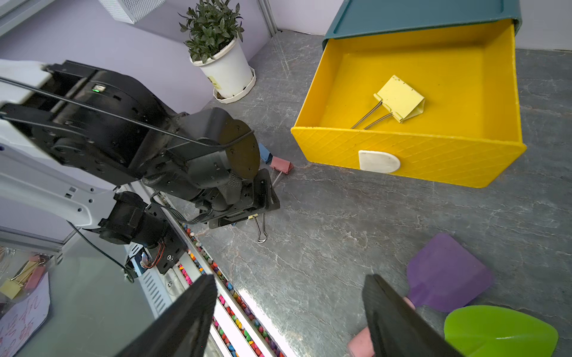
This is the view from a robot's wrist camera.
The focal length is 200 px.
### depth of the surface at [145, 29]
The surface at [145, 29] sits about 545 millimetres away.

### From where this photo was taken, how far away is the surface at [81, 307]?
Depth: 458 millimetres.

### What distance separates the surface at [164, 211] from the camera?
520 millimetres, roughly.

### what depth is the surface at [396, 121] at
Somewhere near 239 millimetres.

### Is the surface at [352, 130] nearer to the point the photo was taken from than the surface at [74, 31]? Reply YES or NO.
YES

